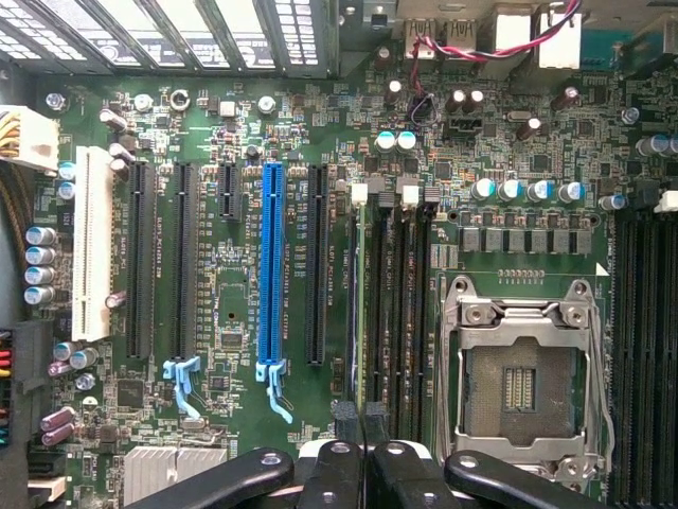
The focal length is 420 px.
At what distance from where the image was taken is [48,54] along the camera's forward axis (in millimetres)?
181

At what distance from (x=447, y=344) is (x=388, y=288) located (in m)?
0.038

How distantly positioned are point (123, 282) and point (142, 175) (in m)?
0.052

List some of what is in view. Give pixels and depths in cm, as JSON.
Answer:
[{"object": "white end latches", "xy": [360, 194], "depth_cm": 18.1}]

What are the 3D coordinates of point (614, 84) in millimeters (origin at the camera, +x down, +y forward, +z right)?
(-84, 198, 133)

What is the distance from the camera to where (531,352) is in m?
0.195

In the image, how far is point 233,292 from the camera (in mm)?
199

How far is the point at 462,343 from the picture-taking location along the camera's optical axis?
190 mm

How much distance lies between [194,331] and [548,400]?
170 millimetres

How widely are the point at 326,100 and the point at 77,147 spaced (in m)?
0.115

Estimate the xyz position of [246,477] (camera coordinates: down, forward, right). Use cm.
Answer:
(4.3, 8.1, -1.8)

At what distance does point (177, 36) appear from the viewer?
0.166 metres

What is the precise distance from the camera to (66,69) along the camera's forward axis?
0.194 metres

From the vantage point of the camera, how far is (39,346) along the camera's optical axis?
0.609ft

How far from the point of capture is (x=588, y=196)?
0.198 meters
